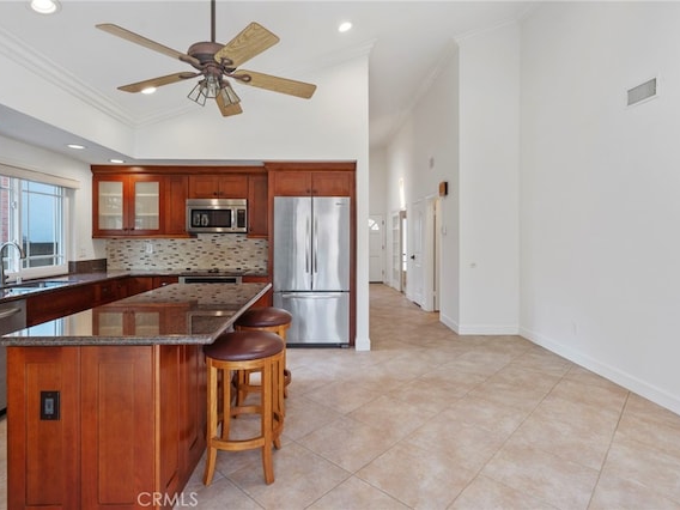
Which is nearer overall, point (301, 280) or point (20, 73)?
point (20, 73)

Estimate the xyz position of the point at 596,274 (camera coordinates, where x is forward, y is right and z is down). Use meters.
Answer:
(3.77, 2.55, 0.20)

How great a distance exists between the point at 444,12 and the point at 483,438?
452cm

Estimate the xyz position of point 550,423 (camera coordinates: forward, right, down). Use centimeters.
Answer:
(274, 152, 122)

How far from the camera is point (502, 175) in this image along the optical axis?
516 centimetres

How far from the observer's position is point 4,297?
2.73m

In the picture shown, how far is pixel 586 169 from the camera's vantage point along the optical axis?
12.8 feet

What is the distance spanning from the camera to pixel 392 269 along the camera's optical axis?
34.2 feet

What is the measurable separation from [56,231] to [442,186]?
17.0 ft

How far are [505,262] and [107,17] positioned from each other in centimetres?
507

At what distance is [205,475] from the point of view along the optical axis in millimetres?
2032

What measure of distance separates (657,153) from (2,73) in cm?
504

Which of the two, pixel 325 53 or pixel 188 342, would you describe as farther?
pixel 325 53

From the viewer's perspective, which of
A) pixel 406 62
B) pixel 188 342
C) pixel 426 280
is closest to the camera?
pixel 188 342

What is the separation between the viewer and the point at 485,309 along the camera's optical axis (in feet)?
17.1

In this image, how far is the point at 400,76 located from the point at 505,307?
4021 mm

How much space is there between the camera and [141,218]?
16.2 feet

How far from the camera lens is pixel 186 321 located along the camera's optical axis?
1883mm

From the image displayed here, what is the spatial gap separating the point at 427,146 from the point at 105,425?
6312 millimetres

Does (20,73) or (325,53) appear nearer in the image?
(20,73)

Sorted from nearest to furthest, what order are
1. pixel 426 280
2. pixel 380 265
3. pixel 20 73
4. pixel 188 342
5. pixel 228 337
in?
pixel 188 342
pixel 228 337
pixel 20 73
pixel 426 280
pixel 380 265

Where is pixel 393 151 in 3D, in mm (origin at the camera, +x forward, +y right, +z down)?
(10011, 1414, -2768)

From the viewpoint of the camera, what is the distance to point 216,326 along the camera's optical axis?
5.92 ft
